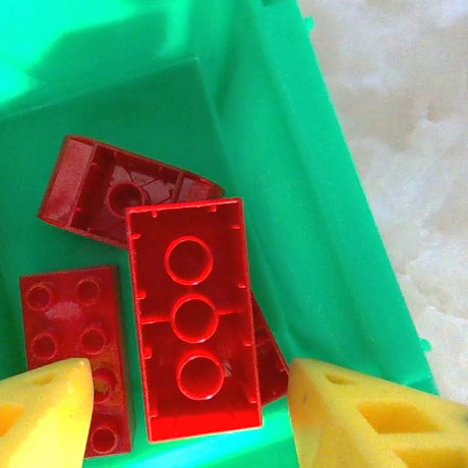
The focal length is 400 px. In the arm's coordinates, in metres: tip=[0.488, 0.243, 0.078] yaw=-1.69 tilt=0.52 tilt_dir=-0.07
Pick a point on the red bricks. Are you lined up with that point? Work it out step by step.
Red bricks: at (194, 326)
Spot straight below the gripper: (192, 361)
Error right in the image ≈ 0.001 m
Error up in the image ≈ 0.010 m
Image right, in the arm's axes = (cos(yaw), sin(yaw)) = (cos(-1.69), sin(-1.69)) = (-0.119, -0.993)
Image up, in the arm's axes = (-sin(yaw), cos(yaw)) = (0.993, -0.119)
Move = error right × image right + error up × image up = 0.001 × (-0.119, -0.993) + 0.010 × (0.993, -0.119) = (0.010, -0.002) m
Goal = tip + move = (0.488, 0.243) + (0.010, -0.002) = (0.498, 0.241) m
Length of the move = √(0.010² + (-0.002)²) = 0.010 m
Lined up (within 0.02 m)? 0.010 < 0.02, so yes
